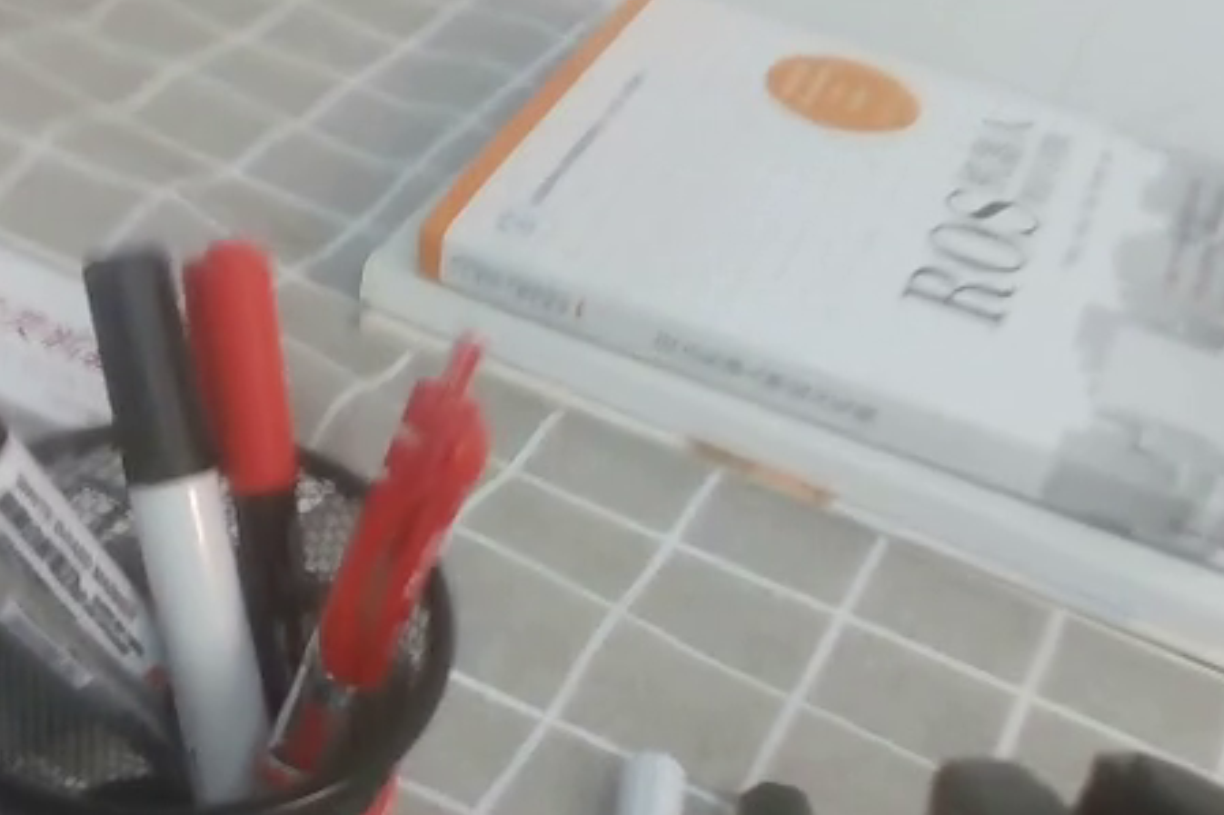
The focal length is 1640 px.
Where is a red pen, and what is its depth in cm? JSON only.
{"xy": [437, 456], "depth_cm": 26.2}
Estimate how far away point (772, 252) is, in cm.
47.2
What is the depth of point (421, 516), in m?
0.27
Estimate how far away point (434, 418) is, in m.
0.26
